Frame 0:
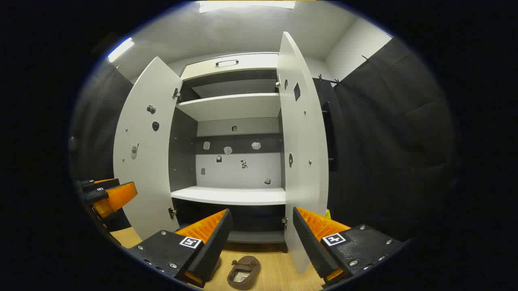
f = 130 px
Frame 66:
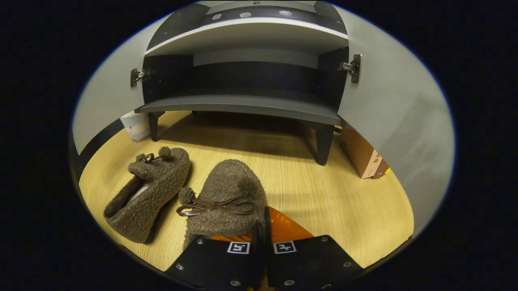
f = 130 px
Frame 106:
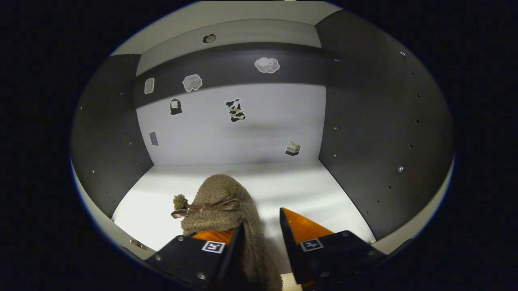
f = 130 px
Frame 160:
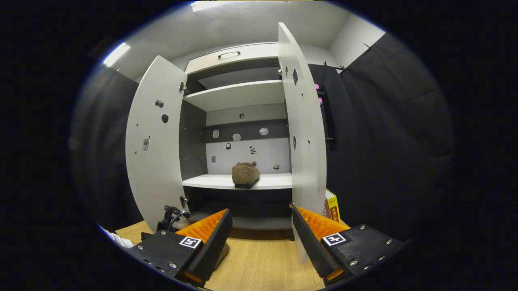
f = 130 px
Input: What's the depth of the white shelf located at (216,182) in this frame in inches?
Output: 20.0 inches
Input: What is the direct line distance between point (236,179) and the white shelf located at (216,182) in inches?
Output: 5.9 inches
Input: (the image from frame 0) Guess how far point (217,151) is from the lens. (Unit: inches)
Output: 28.5 inches
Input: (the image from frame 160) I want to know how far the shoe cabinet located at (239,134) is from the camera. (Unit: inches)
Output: 29.7 inches
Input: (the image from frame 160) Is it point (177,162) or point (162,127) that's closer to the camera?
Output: Point (162,127)
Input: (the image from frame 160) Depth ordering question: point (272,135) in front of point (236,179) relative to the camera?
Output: Nope
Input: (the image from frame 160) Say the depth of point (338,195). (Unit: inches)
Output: 29.1 inches
